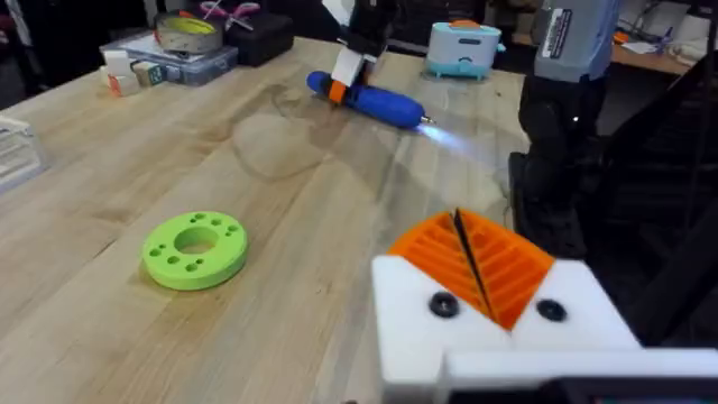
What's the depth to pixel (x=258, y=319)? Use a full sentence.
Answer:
Looking through the camera, pixel (x=258, y=319) is about 33.0 centimetres away.
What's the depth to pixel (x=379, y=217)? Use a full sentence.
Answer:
Looking through the camera, pixel (x=379, y=217) is about 45.0 centimetres away.
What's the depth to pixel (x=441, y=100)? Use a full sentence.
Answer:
Looking through the camera, pixel (x=441, y=100) is about 73.0 centimetres away.
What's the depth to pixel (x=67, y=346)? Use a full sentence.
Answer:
Looking through the camera, pixel (x=67, y=346) is about 29.8 centimetres away.
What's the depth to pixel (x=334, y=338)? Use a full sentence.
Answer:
Looking through the camera, pixel (x=334, y=338) is about 32.2 centimetres away.
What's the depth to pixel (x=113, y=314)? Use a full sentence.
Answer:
Looking through the camera, pixel (x=113, y=314) is about 32.2 centimetres away.
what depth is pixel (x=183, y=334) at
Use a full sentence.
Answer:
Seen from the camera, pixel (x=183, y=334) lies at a depth of 31.3 centimetres.
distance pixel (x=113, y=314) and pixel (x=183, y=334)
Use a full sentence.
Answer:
From pixel (x=113, y=314) to pixel (x=183, y=334) it is 6.0 centimetres.
